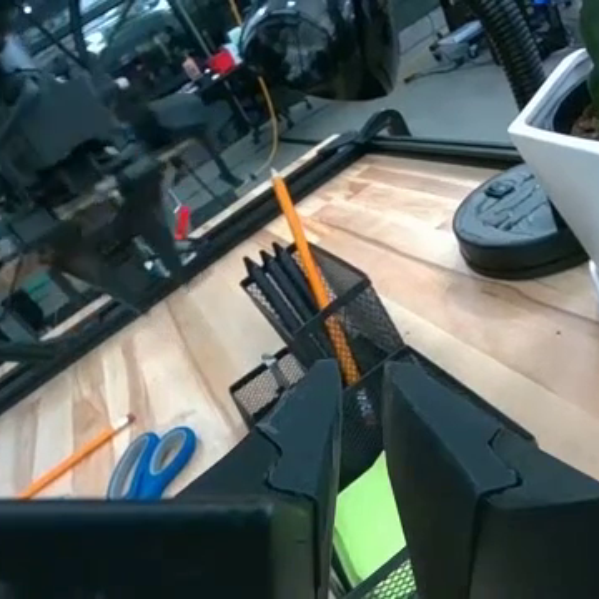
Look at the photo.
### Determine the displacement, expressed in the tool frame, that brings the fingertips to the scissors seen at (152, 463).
left 140 millimeters, then down 212 millimeters, then forward 250 millimeters

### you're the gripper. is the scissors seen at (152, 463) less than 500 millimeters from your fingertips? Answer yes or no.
yes

